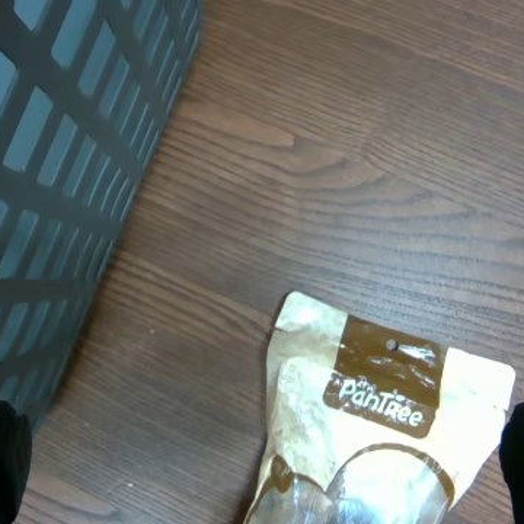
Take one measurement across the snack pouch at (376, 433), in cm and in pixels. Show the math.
True size ≈ 14.5 cm
Endpoints: (267, 406), (484, 461)
Size in pixels = sqrt((484 - 267)^2 + (461 - 406)^2) = 224 px
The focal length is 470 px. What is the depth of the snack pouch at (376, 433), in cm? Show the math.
Distance = focal length * true size / size in pixels = 470 * 14.5 / 224 = 30.4 cm
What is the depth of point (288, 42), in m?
0.342
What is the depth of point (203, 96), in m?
0.340
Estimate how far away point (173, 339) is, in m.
0.328
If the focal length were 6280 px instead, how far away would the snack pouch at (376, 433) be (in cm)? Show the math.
Distance = focal length * true size / size in pixels = 6280 * 14.5 / 224 = 406.5 cm
